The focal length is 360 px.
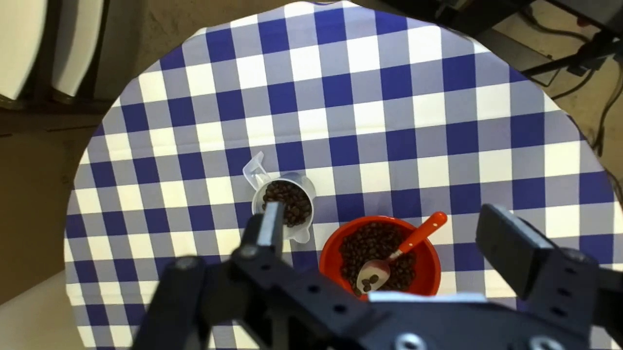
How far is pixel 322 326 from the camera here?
81mm

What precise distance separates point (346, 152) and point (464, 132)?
0.162 metres

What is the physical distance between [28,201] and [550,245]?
138.3 cm

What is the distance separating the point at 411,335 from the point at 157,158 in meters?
0.570

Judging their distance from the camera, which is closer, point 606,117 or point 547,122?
point 547,122

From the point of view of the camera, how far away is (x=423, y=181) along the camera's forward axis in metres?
0.508

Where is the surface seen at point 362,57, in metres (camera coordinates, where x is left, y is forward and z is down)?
(-0.070, 0.489, -0.161)

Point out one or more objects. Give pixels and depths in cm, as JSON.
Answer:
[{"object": "red handle", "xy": [423, 233], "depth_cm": 44.7}]

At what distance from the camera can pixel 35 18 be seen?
0.721m

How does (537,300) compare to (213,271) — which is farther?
(213,271)

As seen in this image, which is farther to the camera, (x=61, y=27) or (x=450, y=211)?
(x=61, y=27)

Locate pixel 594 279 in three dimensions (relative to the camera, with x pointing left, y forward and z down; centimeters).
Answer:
(-8.3, 10.5, 3.1)

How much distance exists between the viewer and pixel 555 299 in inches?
3.47

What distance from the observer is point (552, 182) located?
48.0 centimetres

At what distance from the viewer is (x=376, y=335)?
2.93 inches

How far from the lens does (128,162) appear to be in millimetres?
587

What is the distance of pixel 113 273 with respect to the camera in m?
0.636

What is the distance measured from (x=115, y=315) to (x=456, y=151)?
2.128 ft
